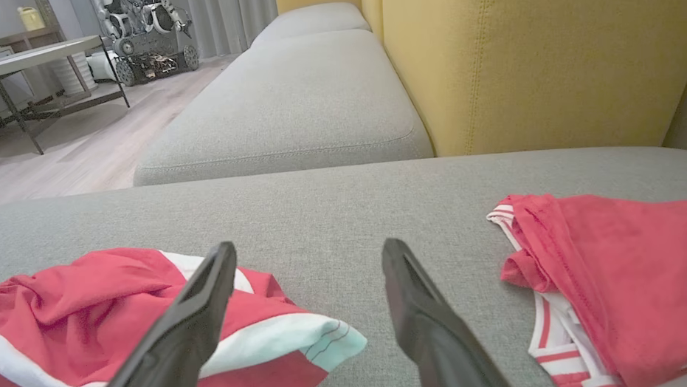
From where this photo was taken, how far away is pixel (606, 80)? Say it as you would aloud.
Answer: Fifty-one centimetres
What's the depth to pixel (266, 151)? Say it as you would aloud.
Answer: Sixty-two centimetres
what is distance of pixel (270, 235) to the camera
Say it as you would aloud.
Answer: Thirty-three centimetres
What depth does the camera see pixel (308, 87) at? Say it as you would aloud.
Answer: Eighty centimetres
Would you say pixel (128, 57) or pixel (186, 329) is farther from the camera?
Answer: Pixel (128, 57)
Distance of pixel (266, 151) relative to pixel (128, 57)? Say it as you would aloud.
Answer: Three hundred centimetres
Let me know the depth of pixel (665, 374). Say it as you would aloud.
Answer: Eighteen centimetres
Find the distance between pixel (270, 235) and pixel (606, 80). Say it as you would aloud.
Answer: Forty-eight centimetres
